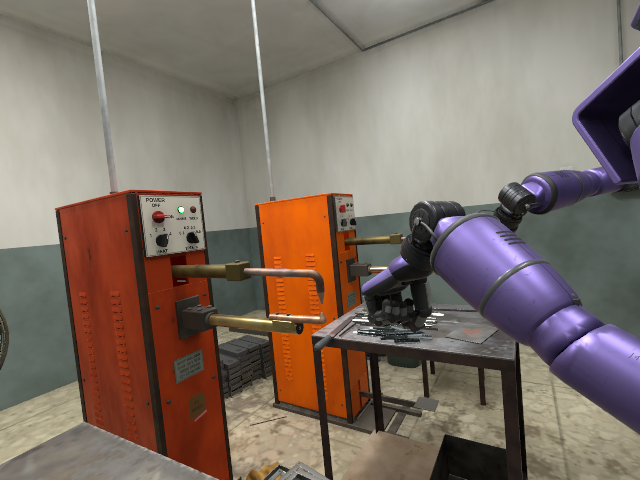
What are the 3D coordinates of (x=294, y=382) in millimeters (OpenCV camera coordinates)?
(-152, 848, 1950)

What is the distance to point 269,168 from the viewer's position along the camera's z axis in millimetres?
2044

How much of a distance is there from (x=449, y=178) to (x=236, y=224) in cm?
267.5

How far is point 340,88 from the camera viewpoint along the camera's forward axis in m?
3.63

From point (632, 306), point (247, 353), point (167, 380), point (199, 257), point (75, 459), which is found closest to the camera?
point (75, 459)

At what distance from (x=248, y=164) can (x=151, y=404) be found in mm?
3772

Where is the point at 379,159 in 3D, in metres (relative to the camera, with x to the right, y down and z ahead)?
(0.631, -0.854, 3.475)

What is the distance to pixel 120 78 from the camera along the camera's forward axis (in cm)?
317.3

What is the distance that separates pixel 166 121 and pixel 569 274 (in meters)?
4.14

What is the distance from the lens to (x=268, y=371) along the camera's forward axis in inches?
97.74

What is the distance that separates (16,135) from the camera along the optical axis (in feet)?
8.17

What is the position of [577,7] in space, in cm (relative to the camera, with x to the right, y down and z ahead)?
(199.3, -179.9, 253.5)

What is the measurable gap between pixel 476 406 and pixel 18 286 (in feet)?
10.68

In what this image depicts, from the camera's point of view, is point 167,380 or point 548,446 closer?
point 167,380

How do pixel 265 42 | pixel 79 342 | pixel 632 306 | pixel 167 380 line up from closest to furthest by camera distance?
1. pixel 167 380
2. pixel 79 342
3. pixel 632 306
4. pixel 265 42

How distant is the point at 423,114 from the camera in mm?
3201

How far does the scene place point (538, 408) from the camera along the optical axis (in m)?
1.79

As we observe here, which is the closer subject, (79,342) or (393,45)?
(79,342)

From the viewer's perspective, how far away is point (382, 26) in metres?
3.07

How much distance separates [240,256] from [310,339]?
2739mm

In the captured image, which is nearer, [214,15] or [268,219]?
[268,219]

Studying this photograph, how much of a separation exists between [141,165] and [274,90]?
1.85 meters

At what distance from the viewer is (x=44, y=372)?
255.5 cm
